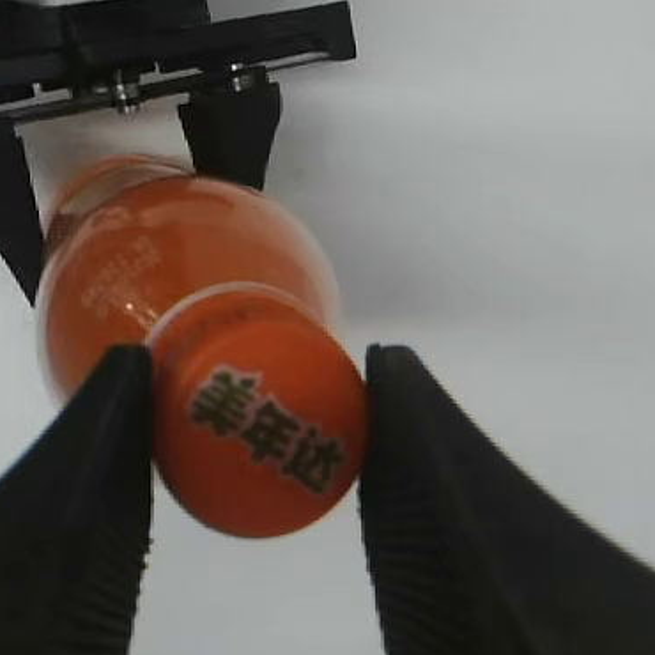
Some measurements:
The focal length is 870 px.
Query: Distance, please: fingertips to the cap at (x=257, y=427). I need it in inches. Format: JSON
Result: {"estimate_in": 0.6}
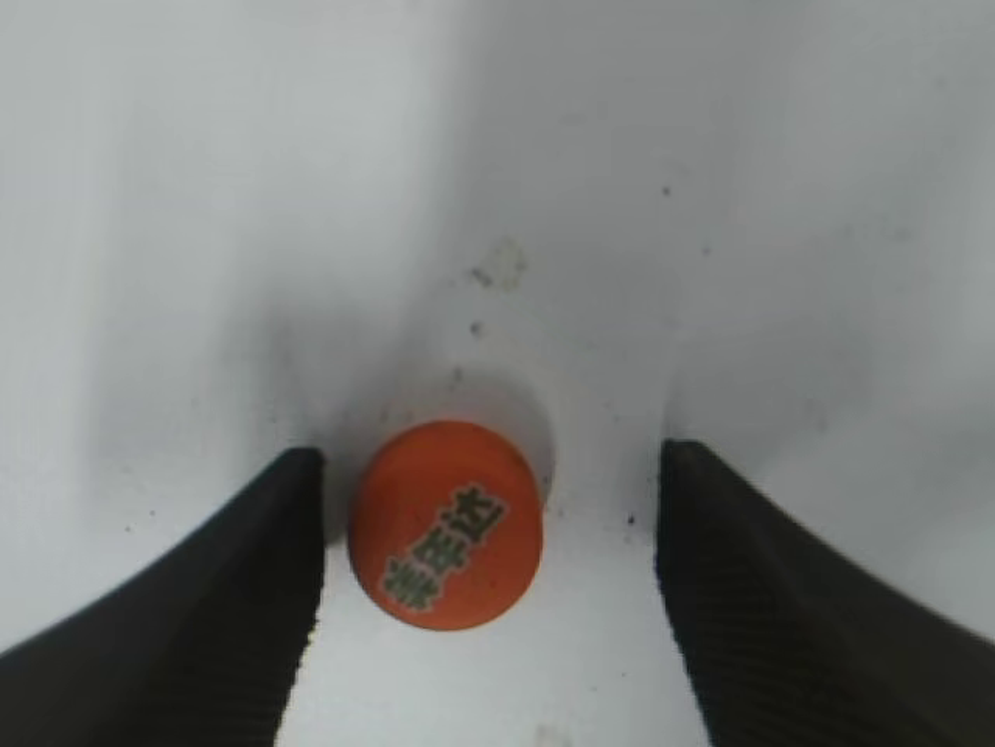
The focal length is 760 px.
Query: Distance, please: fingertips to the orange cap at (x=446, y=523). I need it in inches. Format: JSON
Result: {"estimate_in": 0.8}
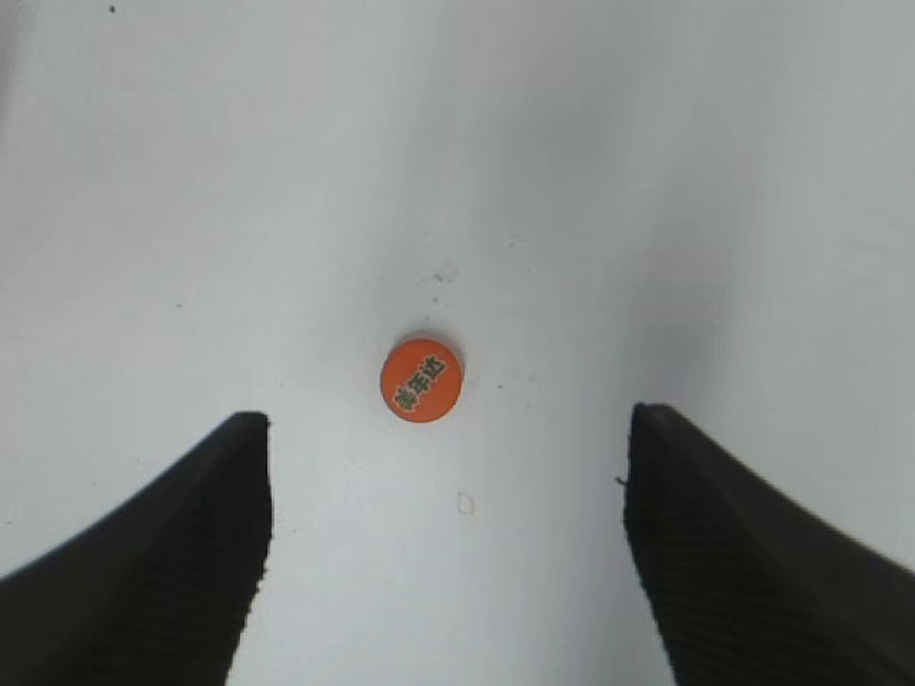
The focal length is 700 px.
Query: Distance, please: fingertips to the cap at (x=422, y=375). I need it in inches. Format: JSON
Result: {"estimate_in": 4.7}
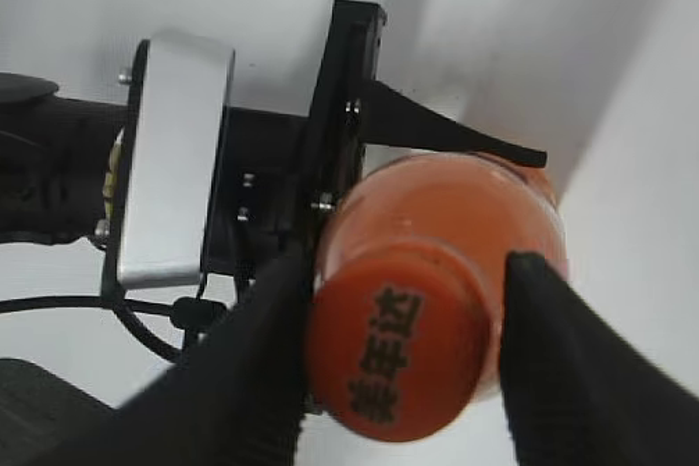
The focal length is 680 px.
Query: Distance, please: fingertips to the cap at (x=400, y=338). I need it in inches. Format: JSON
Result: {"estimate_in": 0.6}
